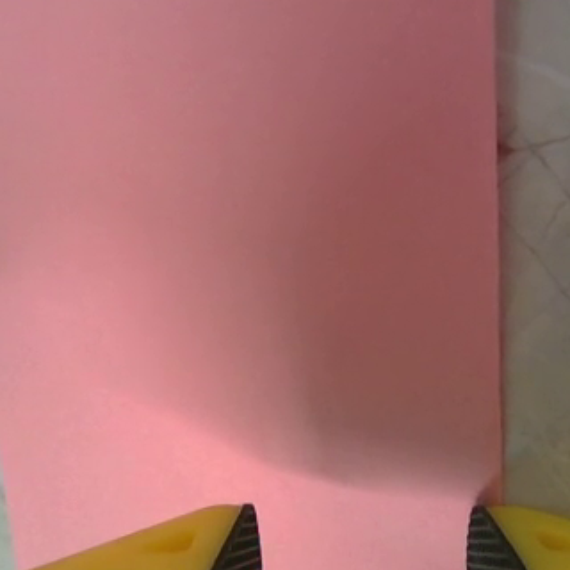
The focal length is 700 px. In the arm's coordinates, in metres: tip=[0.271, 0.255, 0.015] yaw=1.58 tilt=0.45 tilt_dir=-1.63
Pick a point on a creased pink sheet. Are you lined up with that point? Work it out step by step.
Creased pink sheet: pixel (168, 93)
Spot straight below the gripper: (384, 509)
Error right in the image ≈ -0.028 m
Error up in the image ≈ 0.056 m
Image right, in the arm's axes = (cos(yaw), sin(yaw)) = (cos(1.58), sin(1.58)) = (-0.009, 1.000)
Image up, in the arm's axes = (-sin(yaw), cos(yaw)) = (-1.000, -0.009)
Move = error right × image right + error up × image up = -0.028 × (-0.009, 1.000) + 0.056 × (-1.000, -0.009) = (-0.056, -0.029) m
Goal = tip + move = (0.271, 0.255) + (-0.056, -0.029) = (0.215, 0.226) m
Length of the move = √((-0.056)² + (-0.029)²) = 0.063 m
Lined up (within 0.02 m)? 0.063 ≥ 0.02, so no
